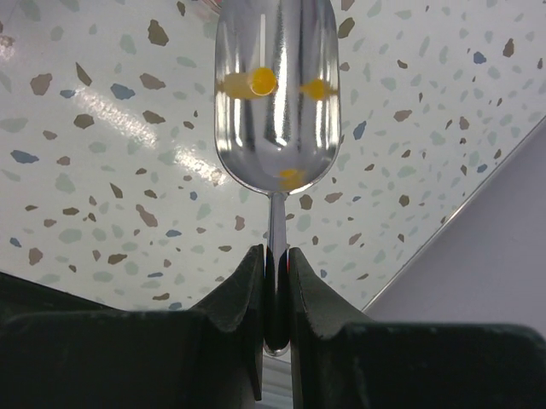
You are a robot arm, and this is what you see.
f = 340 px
Question: From this vantage point, how far off is point (85, 126)? (in centimeters) Return JSON.
Answer: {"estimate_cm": 29.0}

Question: Compute the depth of point (377, 23) in camera coordinates. (in centimeters) Return JSON.
Answer: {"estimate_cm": 31.8}

Question: Which is nearer to us in this shot, point (142, 333) or point (113, 69)? Return JSON.
Answer: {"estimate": "point (142, 333)"}

Question: Compute the norm of the vector from point (377, 23) to point (113, 69). (in centimeters) Return JSON.
Answer: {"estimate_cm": 24.4}

Question: For my depth test, please say which of point (123, 102) and point (161, 276) is the farther object. Return JSON.
Answer: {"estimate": "point (161, 276)"}

